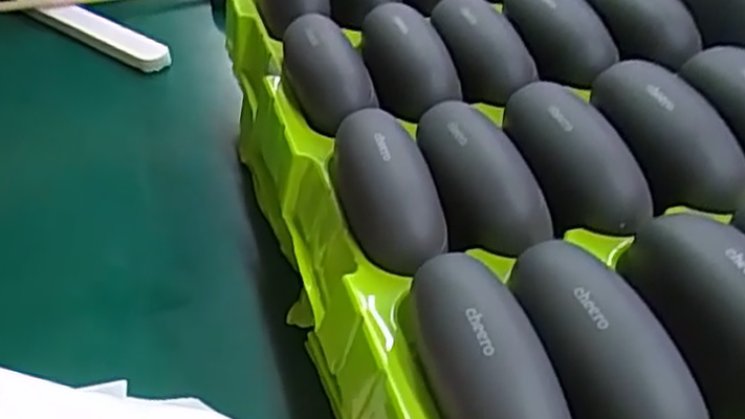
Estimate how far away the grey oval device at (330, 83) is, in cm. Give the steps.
Edge pixels: (293, 21), (349, 115)
True size ≈ 3.9 cm
Apparent size = √((349 - 293)² + (115 - 21)²) = 109 px
Focal length ≈ 770 px
Distance from the camera = focal length × true size / apparent size = 770 × 3.9 / 109 = 27.6 cm
